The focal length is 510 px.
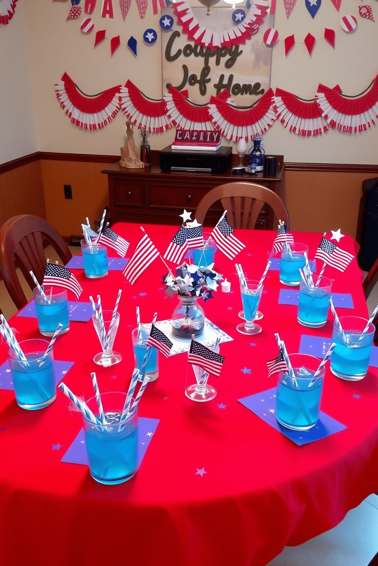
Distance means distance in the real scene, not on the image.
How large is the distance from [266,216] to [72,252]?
1612 mm

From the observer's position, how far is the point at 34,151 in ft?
13.0

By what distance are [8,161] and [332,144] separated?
90.9 inches

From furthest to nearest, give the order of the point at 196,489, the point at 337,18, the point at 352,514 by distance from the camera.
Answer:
the point at 337,18 → the point at 352,514 → the point at 196,489

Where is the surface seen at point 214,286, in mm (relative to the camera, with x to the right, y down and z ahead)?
(69, 10, 1383)

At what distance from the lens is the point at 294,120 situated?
356 centimetres

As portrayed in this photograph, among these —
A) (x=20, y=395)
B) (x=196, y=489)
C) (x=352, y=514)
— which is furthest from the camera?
(x=352, y=514)

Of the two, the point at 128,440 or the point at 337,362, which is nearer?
the point at 128,440

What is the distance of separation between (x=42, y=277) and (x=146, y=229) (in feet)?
1.75

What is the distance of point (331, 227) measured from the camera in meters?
3.81

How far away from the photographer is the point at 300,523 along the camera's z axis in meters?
0.98

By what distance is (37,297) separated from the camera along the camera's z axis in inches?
55.8

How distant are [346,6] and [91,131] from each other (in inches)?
76.8

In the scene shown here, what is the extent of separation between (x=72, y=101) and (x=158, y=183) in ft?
3.50

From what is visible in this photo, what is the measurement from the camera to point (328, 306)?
1.47m

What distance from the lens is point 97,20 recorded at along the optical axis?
139 inches

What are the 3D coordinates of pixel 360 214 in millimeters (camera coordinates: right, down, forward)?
(1252, -502, 3696)

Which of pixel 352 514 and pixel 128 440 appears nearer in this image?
pixel 128 440

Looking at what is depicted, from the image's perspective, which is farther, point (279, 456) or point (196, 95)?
point (196, 95)

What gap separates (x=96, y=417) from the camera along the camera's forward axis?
950 millimetres

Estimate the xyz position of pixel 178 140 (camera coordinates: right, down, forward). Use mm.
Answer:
(-72, -967, 3422)

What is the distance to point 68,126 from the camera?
3.88m

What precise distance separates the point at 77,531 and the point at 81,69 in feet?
11.4
